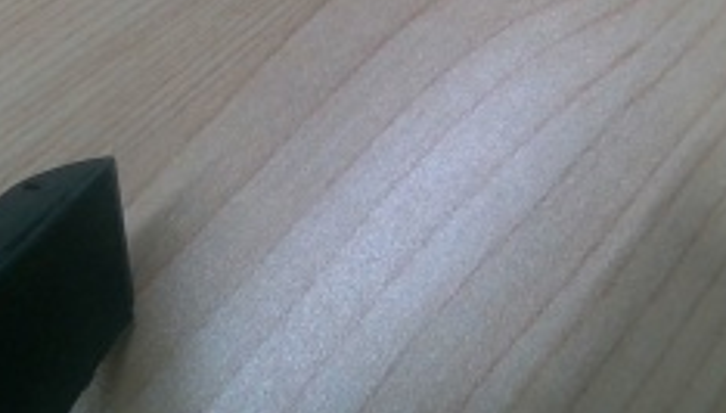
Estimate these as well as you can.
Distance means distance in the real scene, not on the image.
[INFO] spatial distance pixel [429, 35] to pixel [321, 305]: 2.0 in
[INFO] pixel [429, 35] distance from viewpoint: 4.5 in
[INFO] lens-to-pixel [255, 20] distance: 4.6 in
